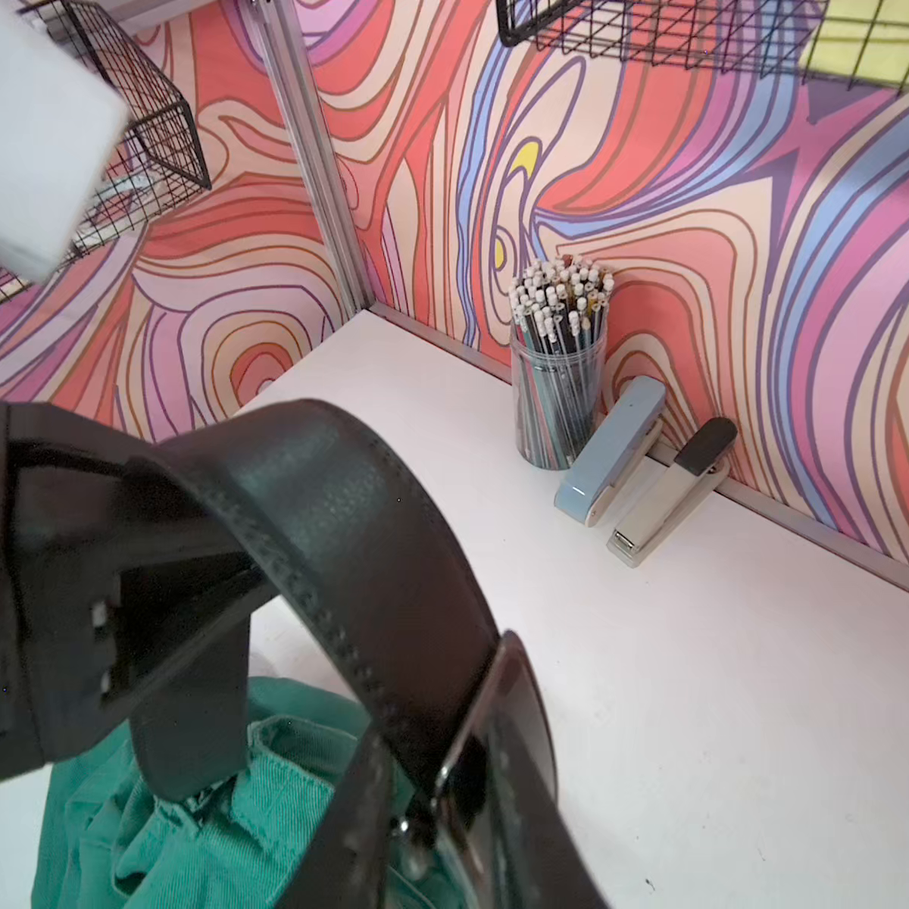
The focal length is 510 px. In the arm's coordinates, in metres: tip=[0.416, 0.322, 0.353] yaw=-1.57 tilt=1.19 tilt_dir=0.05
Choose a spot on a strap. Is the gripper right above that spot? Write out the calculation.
Strap: at (290, 471)
Going straight down, the gripper lands at: (448, 743)
Offset right in the picture ≈ -0.025 m
Offset up in the picture ≈ 0.034 m
Picture right, in the arm's axes = (cos(yaw), sin(yaw)) = (cos(-1.57), sin(-1.57)) = (0.001, -1.000)
Picture up, in the arm's axes = (-sin(yaw), cos(yaw)) = (1.000, 0.001)
Move = offset right × picture right + offset up × picture up = -0.025 × (0.001, -1.000) + 0.034 × (1.000, 0.001) = (0.034, 0.025) m
New position = tip + move = (0.416, 0.322) + (0.034, 0.025) = (0.450, 0.347) m
Length of the move = √(0.034² + 0.025²) = 0.042 m
Lined up (within 0.02 m)? 0.042 ≥ 0.02, so no
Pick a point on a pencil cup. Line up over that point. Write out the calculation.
Pencil cup: at (553, 380)
Going straight down, the gripper lands at: (448, 743)
Offset right in the picture ≈ 0.067 m
Offset up in the picture ≈ 0.323 m
Picture right, in the arm's axes = (cos(yaw), sin(yaw)) = (cos(-1.57), sin(-1.57)) = (0.001, -1.000)
Picture up, in the arm's axes = (-sin(yaw), cos(yaw)) = (1.000, 0.001)
Move = offset right × picture right + offset up × picture up = 0.067 × (0.001, -1.000) + 0.323 × (1.000, 0.001) = (0.323, -0.067) m
New position = tip + move = (0.416, 0.322) + (0.323, -0.067) = (0.739, 0.255) m
Length of the move = √(0.323² + (-0.067)²) = 0.330 m
Lined up before the move (within 0.02 m)? 0.330 ≥ 0.02, so no
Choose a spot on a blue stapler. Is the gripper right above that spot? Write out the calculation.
Blue stapler: at (629, 430)
Going straight down, the gripper lands at: (448, 743)
Offset right in the picture ≈ 0.139 m
Offset up in the picture ≈ 0.314 m
Picture right, in the arm's axes = (cos(yaw), sin(yaw)) = (cos(-1.57), sin(-1.57)) = (0.001, -1.000)
Picture up, in the arm's axes = (-sin(yaw), cos(yaw)) = (1.000, 0.001)
Move = offset right × picture right + offset up × picture up = 0.139 × (0.001, -1.000) + 0.314 × (1.000, 0.001) = (0.314, -0.139) m
New position = tip + move = (0.416, 0.322) + (0.314, -0.139) = (0.730, 0.183) m
Length of the move = √(0.314² + (-0.139)²) = 0.343 m
Lined up (within 0.02 m)? 0.343 ≥ 0.02, so no
